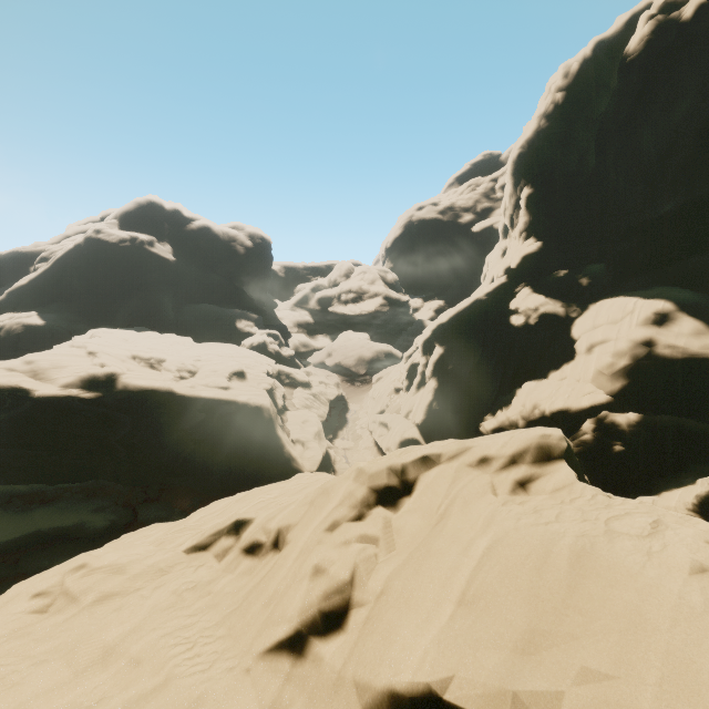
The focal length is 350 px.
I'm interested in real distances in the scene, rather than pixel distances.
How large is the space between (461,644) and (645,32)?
42798 mm

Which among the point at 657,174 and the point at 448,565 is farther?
the point at 657,174

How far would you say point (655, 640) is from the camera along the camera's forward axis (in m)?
4.67

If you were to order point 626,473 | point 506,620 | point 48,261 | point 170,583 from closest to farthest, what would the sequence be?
point 506,620, point 170,583, point 626,473, point 48,261

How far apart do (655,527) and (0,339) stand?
6504cm

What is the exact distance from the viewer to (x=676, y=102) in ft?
92.1

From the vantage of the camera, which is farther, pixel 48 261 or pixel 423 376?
pixel 48 261

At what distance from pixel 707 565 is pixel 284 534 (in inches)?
339

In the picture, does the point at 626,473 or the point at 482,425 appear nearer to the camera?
the point at 626,473

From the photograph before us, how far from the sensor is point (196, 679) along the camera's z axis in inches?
272

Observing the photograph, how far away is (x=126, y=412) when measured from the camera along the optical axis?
3139 centimetres

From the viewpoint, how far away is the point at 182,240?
74.7 metres

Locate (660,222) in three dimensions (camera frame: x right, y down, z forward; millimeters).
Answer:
(27947, -12078, 32344)

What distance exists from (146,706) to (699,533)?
10430mm

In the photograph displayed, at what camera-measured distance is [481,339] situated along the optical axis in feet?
117

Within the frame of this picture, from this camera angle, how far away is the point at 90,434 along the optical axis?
30422 mm

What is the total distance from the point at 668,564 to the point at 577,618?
5.68ft

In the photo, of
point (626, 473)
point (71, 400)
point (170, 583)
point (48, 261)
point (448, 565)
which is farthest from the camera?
point (48, 261)

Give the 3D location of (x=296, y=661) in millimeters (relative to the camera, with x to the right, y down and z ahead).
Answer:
(-1129, 5969, 6883)

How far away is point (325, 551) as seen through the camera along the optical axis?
26.7 feet

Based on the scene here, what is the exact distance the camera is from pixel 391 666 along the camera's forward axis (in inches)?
226

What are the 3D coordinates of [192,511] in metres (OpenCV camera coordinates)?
(-14.75, 14.25, 32.22)

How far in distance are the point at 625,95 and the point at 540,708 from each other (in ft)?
134
